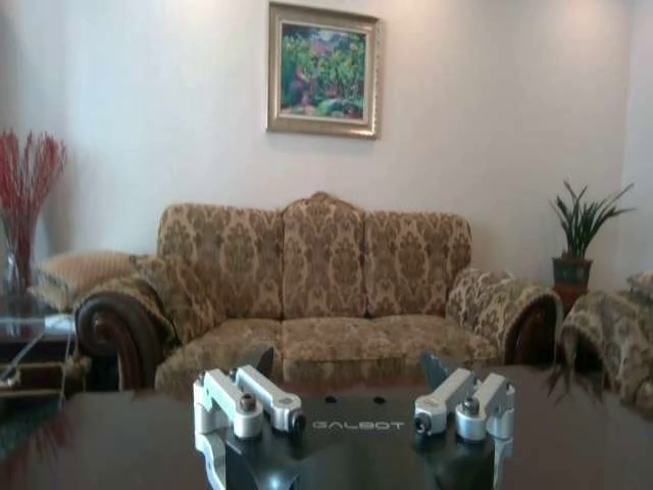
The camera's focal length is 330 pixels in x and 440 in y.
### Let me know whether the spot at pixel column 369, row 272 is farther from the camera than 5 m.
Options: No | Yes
No

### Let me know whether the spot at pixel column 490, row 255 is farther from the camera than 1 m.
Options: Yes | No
Yes

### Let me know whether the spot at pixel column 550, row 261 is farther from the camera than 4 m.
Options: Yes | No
No

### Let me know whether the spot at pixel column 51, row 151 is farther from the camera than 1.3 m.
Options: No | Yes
Yes

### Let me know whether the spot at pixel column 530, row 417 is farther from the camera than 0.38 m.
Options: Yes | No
Yes

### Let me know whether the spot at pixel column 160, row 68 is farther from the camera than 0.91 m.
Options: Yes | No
Yes

